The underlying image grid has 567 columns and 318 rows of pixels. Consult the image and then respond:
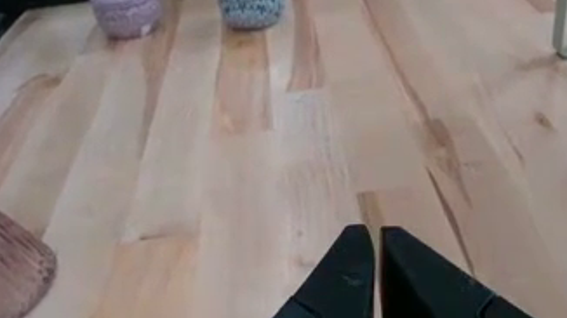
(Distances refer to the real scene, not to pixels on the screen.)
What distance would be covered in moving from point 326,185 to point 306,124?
2.75 inches

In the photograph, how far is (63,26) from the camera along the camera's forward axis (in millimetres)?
597

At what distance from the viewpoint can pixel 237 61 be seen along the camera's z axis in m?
0.48

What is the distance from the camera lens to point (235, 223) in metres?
0.31

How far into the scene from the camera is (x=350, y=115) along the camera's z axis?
38.5 centimetres

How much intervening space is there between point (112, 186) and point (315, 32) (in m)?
0.24

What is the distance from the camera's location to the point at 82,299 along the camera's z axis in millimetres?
283

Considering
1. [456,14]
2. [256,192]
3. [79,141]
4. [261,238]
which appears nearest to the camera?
[261,238]

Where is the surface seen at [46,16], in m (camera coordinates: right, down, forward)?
(-0.255, -0.155, 0.634)

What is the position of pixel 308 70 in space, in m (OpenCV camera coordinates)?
(0.021, -0.070, 0.447)

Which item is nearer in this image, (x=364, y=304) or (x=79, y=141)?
(x=364, y=304)

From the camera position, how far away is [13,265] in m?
0.28

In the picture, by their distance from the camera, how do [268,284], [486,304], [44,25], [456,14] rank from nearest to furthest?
[486,304] → [268,284] → [456,14] → [44,25]

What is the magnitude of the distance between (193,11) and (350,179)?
334mm

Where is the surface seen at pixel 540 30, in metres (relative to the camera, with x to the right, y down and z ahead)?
(0.213, -0.107, 0.452)

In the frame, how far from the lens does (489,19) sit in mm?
481

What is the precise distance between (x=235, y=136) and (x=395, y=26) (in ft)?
0.65

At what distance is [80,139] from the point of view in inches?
16.10

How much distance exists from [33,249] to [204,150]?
0.396 feet

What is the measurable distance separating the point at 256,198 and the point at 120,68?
0.761ft

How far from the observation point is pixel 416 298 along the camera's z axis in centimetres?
7.7

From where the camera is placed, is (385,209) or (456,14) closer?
(385,209)
